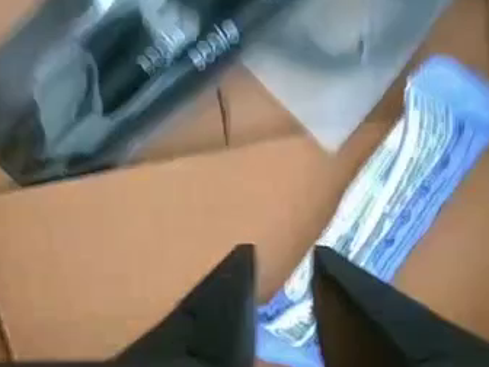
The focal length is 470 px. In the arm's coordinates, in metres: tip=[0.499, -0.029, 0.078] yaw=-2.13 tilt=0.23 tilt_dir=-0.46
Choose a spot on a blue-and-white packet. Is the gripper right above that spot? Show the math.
Blue-and-white packet: pixel (396, 208)
Going straight down, the gripper lands at: (272, 205)
Gap right in the picture ~ 0.047 m
Gap up in the picture ~ 0.000 m
Picture right, in the arm's axes = (cos(yaw), sin(yaw)) = (cos(-2.13), sin(-2.13)) = (-0.531, -0.848)
Picture up, in the arm's axes = (-sin(yaw), cos(yaw)) = (0.848, -0.531)
Move = gap right * picture right + gap up * picture up = 0.047 * (-0.531, -0.848) + 0.000 * (0.848, -0.531) = (-0.025, -0.040) m
Goal = tip + move = (0.499, -0.029) + (-0.025, -0.040) = (0.474, -0.069) m
Length of the move = sqrt((-0.025)**2 + (-0.040)**2) = 0.047 m
Lined up (within 0.02 m)? 0.047 >= 0.02, so no
